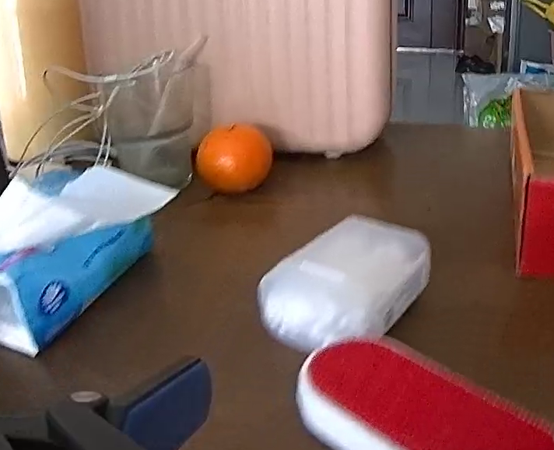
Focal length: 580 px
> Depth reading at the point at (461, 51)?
The point at (461, 51) appears at a camera distance of 436.7 cm.
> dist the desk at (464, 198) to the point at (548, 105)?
Straight-line distance, the desk at (464, 198) to the point at (548, 105): 14.2 cm.
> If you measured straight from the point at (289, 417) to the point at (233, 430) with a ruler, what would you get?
Taking depth into account, the point at (289, 417) and the point at (233, 430) are 2.7 cm apart.
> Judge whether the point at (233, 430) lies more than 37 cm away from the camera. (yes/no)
No.
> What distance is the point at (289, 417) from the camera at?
By my estimate, the point at (289, 417) is 26.7 cm from the camera.
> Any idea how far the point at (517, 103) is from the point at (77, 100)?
Taking depth into account, the point at (517, 103) and the point at (77, 100) are 41.9 cm apart.
